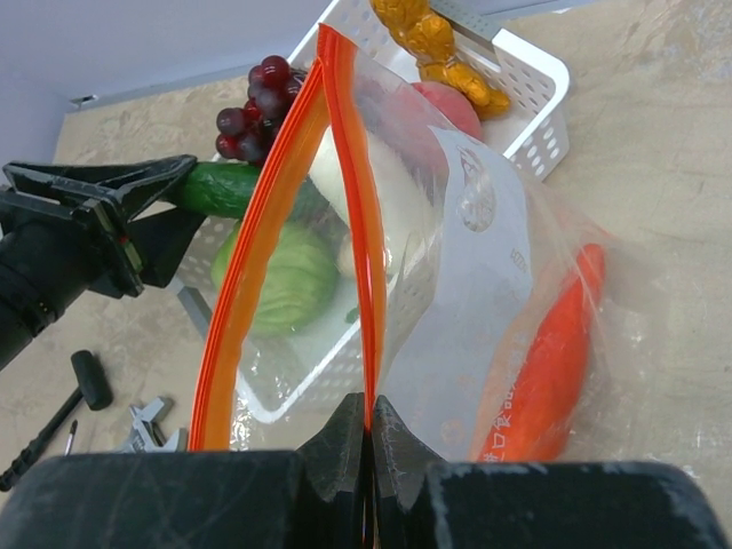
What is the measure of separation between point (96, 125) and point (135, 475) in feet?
2.549

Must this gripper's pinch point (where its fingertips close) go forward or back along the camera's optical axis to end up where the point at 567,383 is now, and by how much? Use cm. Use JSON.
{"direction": "forward", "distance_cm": 15.2}

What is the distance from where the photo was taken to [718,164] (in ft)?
1.010

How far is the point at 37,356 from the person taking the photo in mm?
633

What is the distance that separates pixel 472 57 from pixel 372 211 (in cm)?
28.3

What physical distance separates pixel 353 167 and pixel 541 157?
0.245 m

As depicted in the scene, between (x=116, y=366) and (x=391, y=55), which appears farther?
(x=116, y=366)

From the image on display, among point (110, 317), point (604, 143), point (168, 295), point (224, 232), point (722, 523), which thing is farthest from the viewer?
point (110, 317)

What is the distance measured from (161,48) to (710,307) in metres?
0.597

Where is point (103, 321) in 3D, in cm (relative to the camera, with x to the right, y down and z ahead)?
(-30.6, 5.5, 57.9)

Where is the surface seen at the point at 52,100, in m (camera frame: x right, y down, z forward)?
(-0.465, -0.258, 0.739)

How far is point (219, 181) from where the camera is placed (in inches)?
14.27

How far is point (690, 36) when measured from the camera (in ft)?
1.094

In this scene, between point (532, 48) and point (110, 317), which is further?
point (110, 317)

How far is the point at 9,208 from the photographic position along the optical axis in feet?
1.055

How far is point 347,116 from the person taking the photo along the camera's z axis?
12.7 centimetres

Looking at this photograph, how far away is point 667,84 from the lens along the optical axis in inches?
13.14

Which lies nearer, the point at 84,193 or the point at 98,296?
the point at 84,193

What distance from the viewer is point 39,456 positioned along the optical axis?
1.899ft

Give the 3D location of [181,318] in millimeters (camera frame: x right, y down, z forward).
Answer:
(-192, 46, 519)

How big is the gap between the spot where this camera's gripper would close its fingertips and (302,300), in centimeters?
23.8

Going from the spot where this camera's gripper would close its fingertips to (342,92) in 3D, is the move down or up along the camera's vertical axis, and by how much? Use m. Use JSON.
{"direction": "up", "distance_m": 0.085}

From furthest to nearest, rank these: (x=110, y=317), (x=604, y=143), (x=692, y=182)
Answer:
1. (x=110, y=317)
2. (x=604, y=143)
3. (x=692, y=182)

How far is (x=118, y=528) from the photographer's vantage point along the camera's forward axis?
0.099ft

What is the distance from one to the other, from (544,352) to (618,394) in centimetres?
5.9

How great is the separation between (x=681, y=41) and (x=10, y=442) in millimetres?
809

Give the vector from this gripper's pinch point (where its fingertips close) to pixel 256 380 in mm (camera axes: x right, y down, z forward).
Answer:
(-81, 41, 223)
